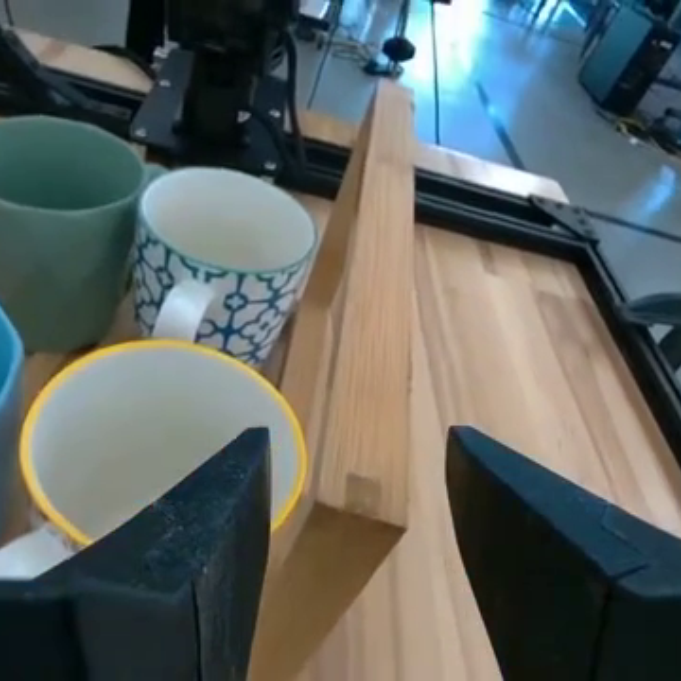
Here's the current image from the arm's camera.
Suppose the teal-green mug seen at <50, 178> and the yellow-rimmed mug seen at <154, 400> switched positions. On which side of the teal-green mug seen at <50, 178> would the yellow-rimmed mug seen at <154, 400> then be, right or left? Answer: left
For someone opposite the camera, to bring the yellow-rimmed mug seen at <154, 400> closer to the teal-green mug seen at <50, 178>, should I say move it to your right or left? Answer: right
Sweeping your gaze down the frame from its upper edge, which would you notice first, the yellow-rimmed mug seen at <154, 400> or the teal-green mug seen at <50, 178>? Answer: the teal-green mug
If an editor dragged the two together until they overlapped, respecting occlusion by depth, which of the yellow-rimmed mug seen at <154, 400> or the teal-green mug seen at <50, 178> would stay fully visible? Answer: the yellow-rimmed mug
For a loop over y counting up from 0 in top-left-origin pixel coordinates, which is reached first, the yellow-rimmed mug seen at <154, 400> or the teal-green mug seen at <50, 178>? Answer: the teal-green mug
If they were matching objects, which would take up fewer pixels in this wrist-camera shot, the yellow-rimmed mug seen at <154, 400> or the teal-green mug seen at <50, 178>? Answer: the teal-green mug
